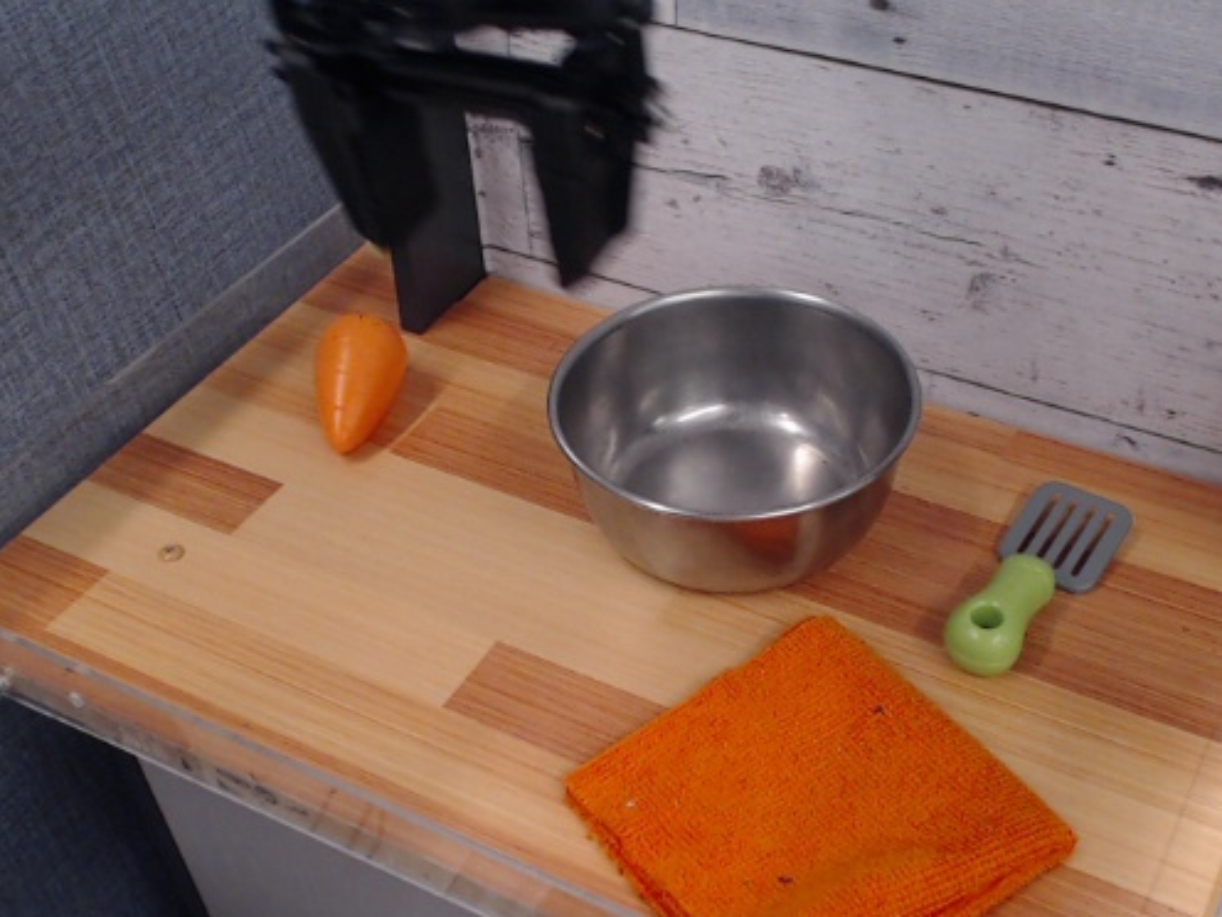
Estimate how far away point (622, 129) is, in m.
0.326
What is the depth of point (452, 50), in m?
0.344
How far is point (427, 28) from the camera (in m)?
0.320
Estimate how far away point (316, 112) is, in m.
0.351
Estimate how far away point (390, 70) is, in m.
0.344
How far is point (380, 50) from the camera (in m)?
0.347
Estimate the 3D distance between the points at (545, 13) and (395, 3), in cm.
3.5
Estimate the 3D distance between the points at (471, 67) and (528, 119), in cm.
2.5
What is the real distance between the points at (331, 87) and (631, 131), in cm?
7.4
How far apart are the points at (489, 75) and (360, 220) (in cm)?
5.9
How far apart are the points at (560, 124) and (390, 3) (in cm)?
4.5
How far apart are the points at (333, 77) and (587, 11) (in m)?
0.069
